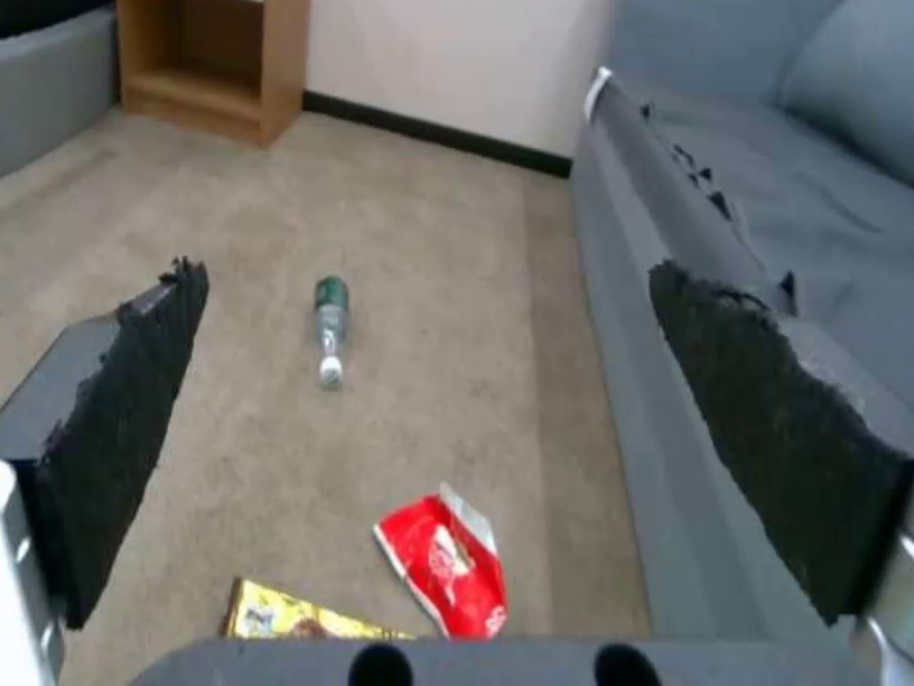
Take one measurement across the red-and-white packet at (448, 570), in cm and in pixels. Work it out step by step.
Physical size ≈ 10.1 cm
Edge pixels: (412, 593), (495, 541)
Size in the image = sqrt((495 - 412)^2 + (593 - 541)^2) = 98 px
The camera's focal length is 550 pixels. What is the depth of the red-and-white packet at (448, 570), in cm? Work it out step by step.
Distance from the camera = focal length * physical size / size in the image = 550 * 10.1 / 98 = 56.7 cm
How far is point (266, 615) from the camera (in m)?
0.53
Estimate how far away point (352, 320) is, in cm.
93.8
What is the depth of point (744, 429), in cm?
9.5
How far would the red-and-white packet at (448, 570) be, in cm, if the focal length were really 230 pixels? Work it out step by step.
Distance from the camera = focal length * physical size / size in the image = 230 * 10.1 / 98 = 23.7 cm
